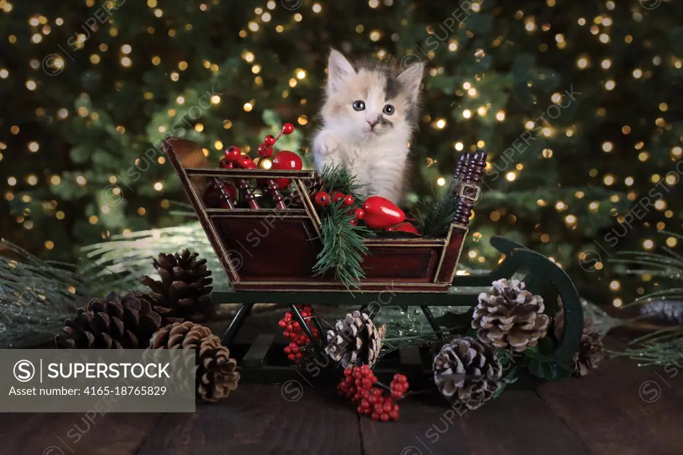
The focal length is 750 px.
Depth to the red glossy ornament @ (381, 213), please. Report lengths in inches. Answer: Close to 31.8 inches.
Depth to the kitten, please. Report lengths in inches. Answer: About 34.3 inches.
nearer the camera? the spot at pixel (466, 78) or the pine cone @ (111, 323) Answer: The closer one is the pine cone @ (111, 323).
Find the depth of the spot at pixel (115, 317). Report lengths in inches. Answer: It's 31.3 inches away.
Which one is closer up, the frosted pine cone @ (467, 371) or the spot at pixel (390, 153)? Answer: Pretty sure it's the frosted pine cone @ (467, 371).
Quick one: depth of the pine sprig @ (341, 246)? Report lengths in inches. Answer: It's roughly 29.9 inches from the lens.
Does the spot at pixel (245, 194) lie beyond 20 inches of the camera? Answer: yes
